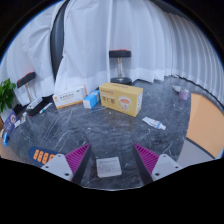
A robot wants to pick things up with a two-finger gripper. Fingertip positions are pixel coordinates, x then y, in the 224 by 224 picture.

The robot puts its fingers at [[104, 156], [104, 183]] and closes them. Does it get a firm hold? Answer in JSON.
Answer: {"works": true}

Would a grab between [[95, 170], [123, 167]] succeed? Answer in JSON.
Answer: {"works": true}

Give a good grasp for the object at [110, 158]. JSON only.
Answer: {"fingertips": [[94, 170], [124, 166]]}

